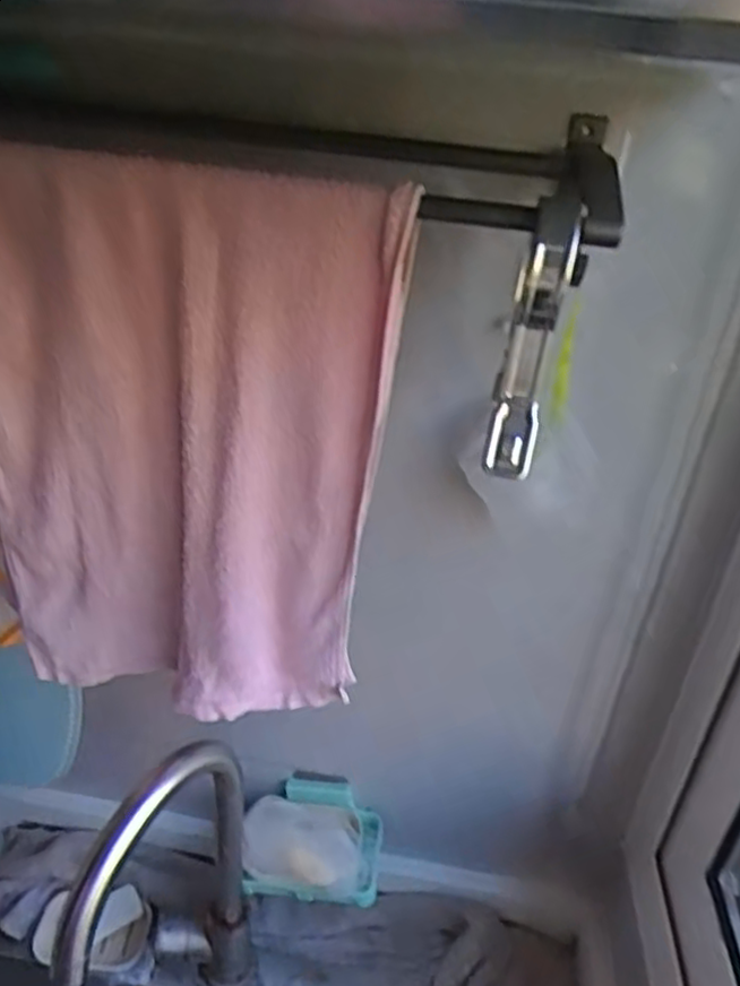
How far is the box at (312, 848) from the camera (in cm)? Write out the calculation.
Endpoints: (243, 839), (382, 839)
True size ≈ 12.8 cm
Size in pixels = 382 − 243 = 139 px
Focal length ≈ 790 px
Distance = focal length × true size / size in pixels = 790 × 12.8 / 139 = 72.7 cm
